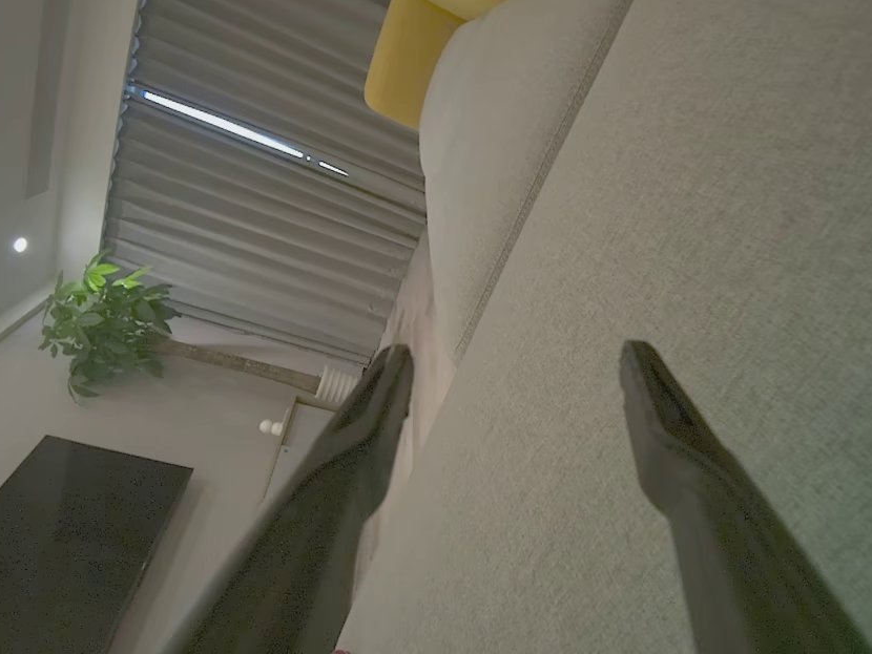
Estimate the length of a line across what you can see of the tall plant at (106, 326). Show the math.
Actual size ≈ 79.1 cm
Edge pixels: (53, 356), (166, 294)
Size in the image = √((166 − 53)² + (356 − 294)²) = 129 px
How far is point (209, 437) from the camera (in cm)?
307.8
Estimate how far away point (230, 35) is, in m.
3.130
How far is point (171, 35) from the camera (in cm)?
308.6
